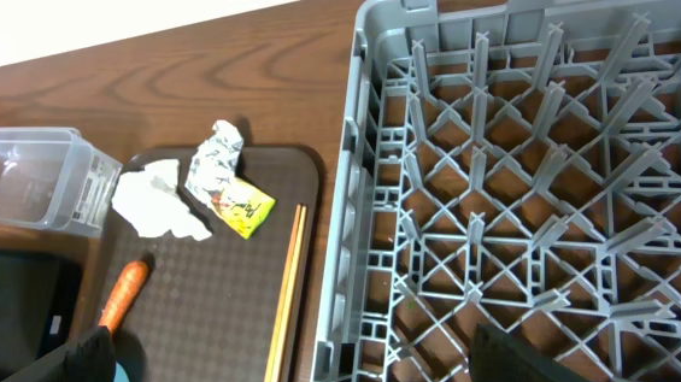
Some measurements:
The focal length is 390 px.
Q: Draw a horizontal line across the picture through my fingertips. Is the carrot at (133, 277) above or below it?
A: above
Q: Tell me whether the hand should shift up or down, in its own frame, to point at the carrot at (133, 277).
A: down
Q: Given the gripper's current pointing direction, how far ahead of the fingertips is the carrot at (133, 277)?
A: 32.8cm
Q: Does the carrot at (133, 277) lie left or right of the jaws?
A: left
